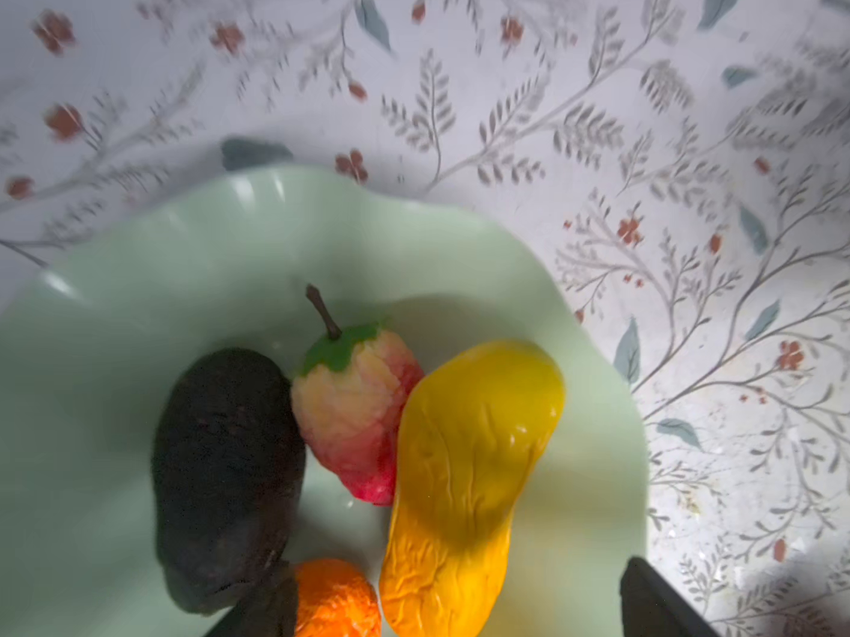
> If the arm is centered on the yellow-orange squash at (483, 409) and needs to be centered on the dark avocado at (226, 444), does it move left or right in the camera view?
Left
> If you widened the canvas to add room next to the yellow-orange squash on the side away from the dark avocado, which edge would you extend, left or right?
Right
